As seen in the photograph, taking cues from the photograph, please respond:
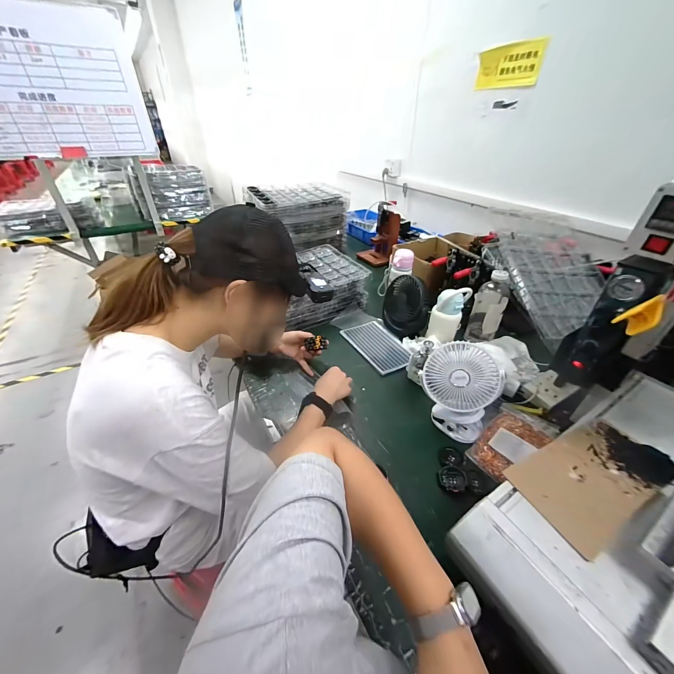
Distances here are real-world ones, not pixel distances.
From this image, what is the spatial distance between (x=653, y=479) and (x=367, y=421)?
1.545ft

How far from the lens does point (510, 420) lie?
0.664m

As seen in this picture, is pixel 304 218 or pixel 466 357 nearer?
pixel 466 357

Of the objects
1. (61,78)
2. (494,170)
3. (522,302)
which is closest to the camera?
(522,302)

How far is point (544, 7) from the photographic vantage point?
0.942 meters

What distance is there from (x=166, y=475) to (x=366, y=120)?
2.135 metres

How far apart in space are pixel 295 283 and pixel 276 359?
1.079 ft

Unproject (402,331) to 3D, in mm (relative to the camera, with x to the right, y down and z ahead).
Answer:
(205, -18, 915)

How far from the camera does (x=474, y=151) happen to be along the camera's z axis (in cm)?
127.5

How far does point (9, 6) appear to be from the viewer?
1246mm

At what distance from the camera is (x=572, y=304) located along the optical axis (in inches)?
30.98

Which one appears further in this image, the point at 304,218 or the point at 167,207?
the point at 167,207

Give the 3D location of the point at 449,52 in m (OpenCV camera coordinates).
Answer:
(0.477, -1.207, 1.240)

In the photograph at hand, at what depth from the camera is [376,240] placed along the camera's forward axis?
1429 millimetres

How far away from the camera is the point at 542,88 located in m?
0.988

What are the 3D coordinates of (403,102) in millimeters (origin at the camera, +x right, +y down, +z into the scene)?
(347, -1215, 1515)

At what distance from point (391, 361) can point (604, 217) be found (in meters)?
0.719

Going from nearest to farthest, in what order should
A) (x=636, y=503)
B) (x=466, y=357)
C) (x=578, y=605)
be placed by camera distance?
(x=578, y=605) → (x=636, y=503) → (x=466, y=357)

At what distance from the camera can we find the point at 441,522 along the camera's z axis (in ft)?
1.647

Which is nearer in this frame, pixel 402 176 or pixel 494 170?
pixel 494 170

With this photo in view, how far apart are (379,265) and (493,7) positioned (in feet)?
3.246

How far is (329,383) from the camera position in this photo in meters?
0.651

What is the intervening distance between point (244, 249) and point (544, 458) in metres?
0.576
